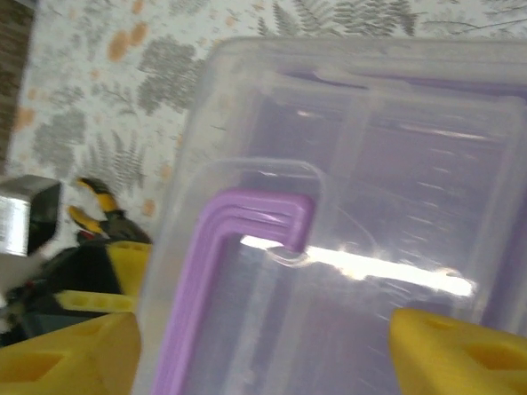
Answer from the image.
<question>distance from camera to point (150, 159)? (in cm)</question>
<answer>~36.8cm</answer>
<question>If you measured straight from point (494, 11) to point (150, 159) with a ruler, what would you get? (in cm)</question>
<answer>~31.3cm</answer>
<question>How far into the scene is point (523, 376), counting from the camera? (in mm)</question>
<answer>~59mm</answer>
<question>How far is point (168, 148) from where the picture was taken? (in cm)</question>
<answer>~35.4cm</answer>
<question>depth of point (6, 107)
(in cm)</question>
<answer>~64.9cm</answer>
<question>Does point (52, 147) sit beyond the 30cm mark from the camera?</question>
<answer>yes</answer>
